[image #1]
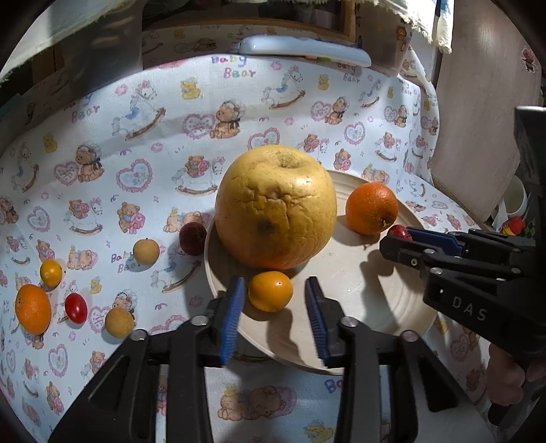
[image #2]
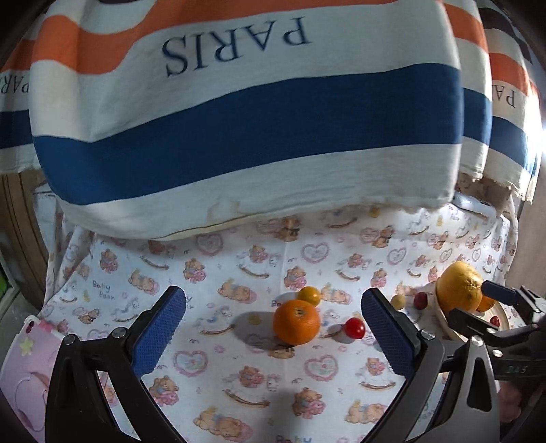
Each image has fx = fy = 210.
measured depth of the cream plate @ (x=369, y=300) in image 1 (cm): 14
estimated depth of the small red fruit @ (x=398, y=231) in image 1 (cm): 14
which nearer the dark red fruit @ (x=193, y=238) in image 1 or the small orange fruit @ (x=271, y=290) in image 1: small orange fruit
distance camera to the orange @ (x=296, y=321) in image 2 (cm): 19
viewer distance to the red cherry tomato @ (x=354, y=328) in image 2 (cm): 20
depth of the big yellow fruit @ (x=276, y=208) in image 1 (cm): 11
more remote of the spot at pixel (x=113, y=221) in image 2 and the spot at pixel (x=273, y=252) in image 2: spot at pixel (x=273, y=252) in image 2
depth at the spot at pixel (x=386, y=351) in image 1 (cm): 6
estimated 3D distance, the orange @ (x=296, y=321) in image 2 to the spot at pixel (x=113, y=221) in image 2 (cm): 19
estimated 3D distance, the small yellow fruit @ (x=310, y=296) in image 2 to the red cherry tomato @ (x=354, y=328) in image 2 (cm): 7
